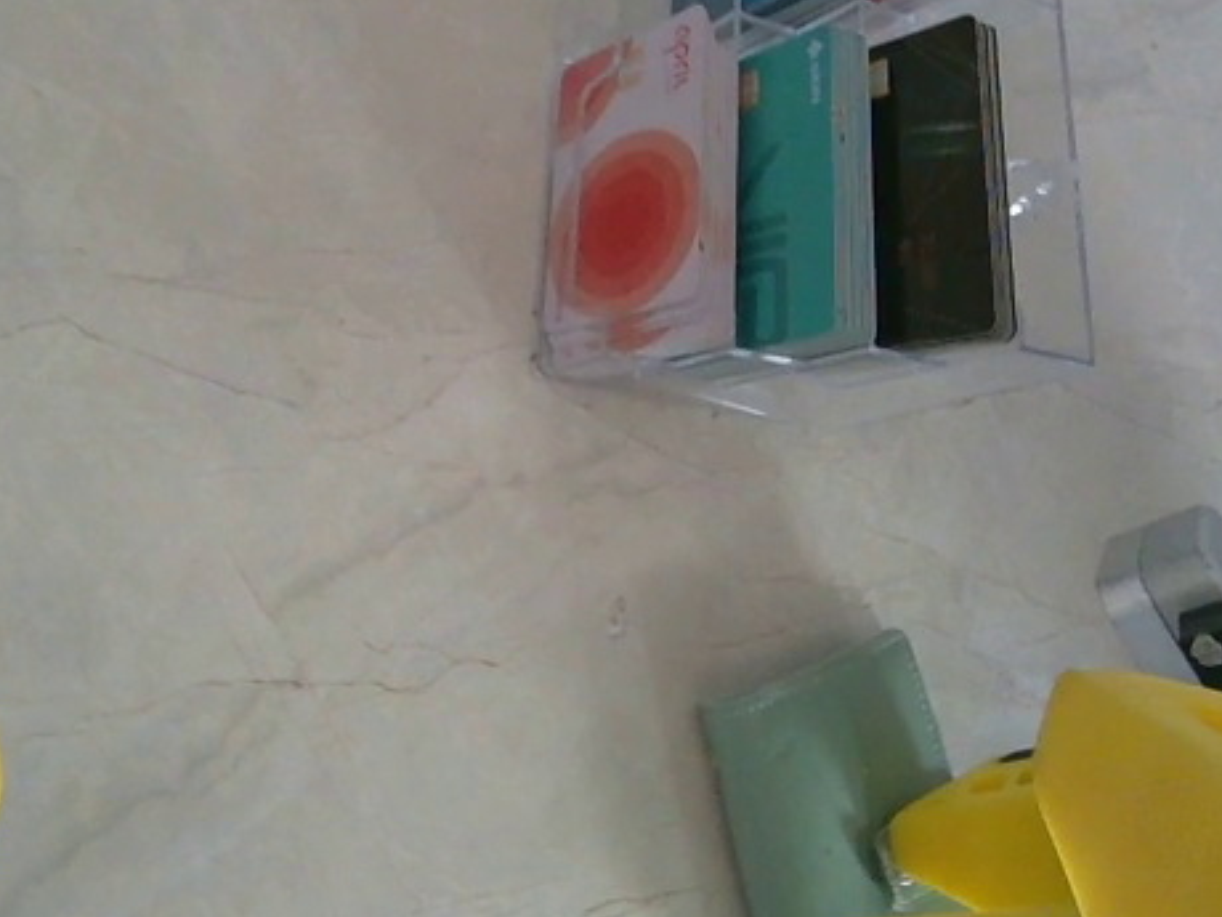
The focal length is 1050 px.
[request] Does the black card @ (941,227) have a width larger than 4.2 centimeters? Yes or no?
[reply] no
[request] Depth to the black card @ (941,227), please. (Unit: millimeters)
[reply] That's 251 millimeters.
